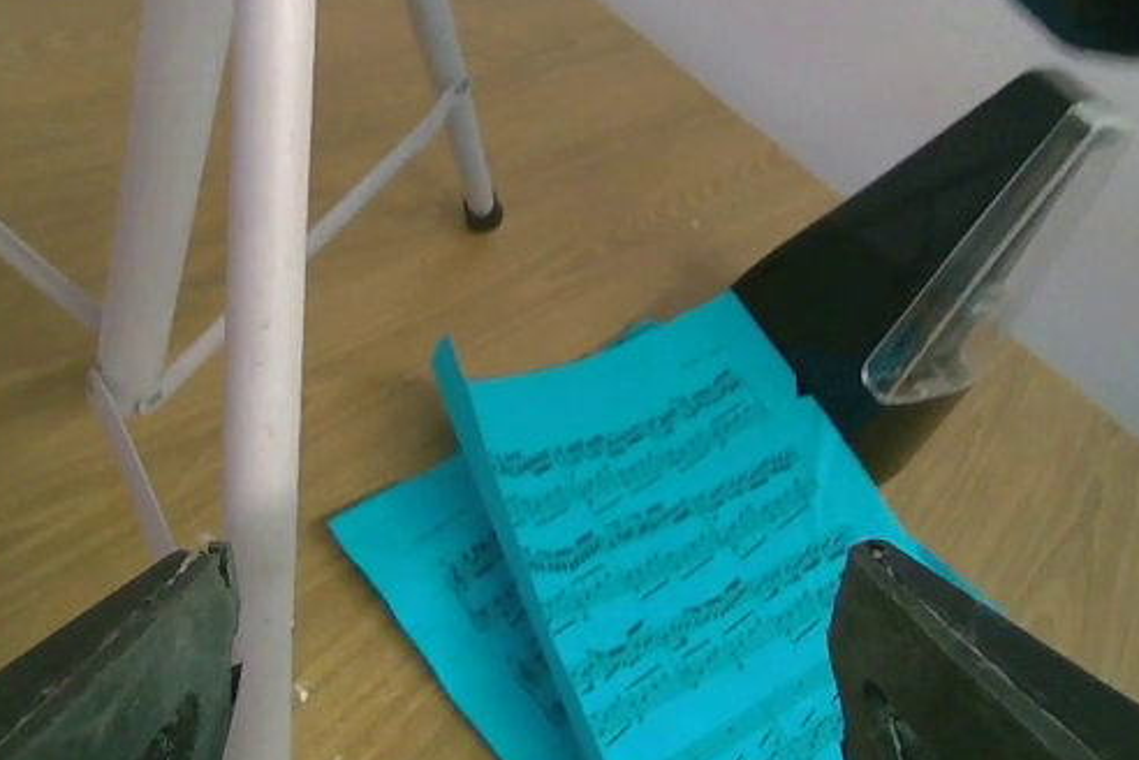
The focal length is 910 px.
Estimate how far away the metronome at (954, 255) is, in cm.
36.1
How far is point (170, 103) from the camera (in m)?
0.21
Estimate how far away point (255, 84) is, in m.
0.14
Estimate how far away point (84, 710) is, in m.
0.07
